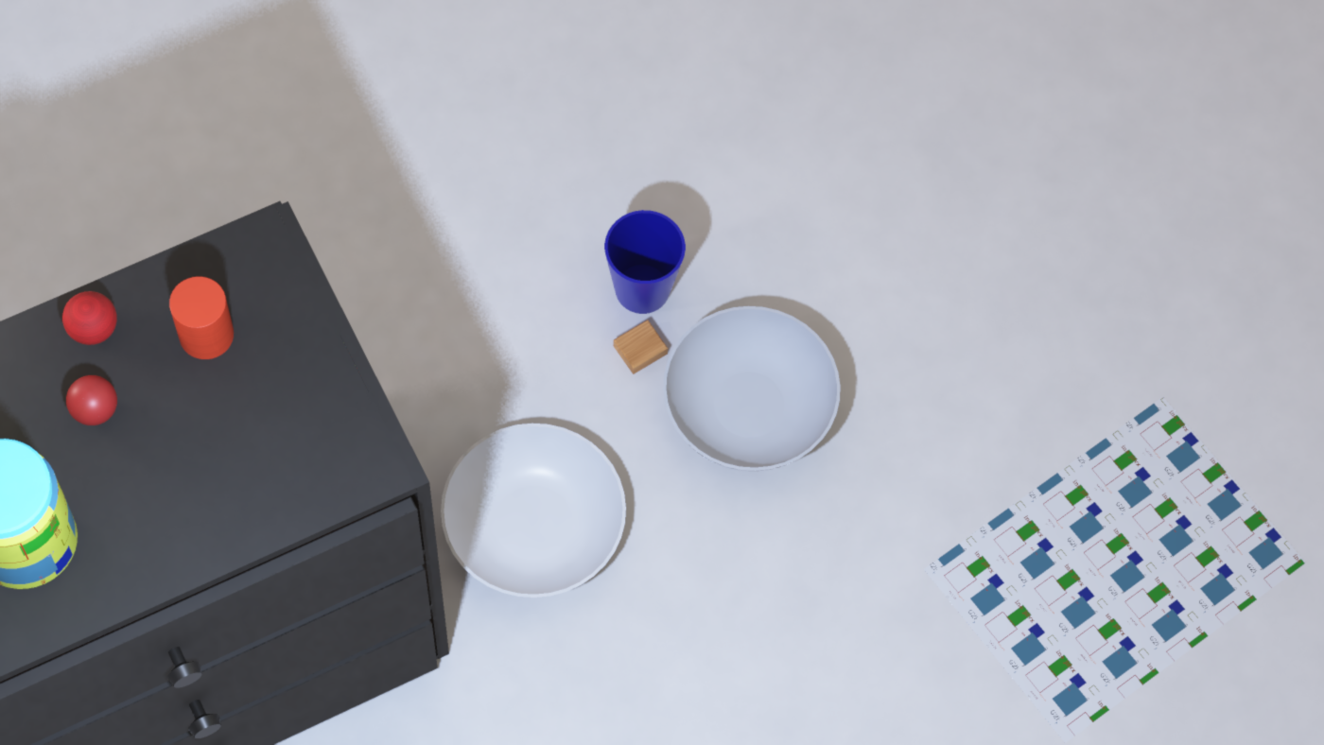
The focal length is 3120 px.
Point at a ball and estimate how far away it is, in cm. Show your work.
Location: (89, 318)
Edge pixels: (70, 298), (108, 336)
Size in the image = sqrt((108 - 70)^2 + (336 - 298)^2) = 54 px
Actual size: about 4.2 cm
Depth = focal length * actual size / size in the image = 3120 * 4.2 / 54 = 242.7 cm
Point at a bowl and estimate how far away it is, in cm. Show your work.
Location: (533, 510)
Edge pixels: (470, 447), (596, 573)
Size in the image = sqrt((596 - 470)^2 + (573 - 447)^2) = 178 px
Actual size: about 17.0 cm
Depth = focal length * actual size / size in the image = 3120 * 17.0 / 178 = 298.0 cm
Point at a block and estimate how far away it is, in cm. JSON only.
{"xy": [640, 347], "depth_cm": 299.7}
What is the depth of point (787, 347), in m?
3.000
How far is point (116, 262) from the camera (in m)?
3.035
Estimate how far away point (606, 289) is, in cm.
303.9
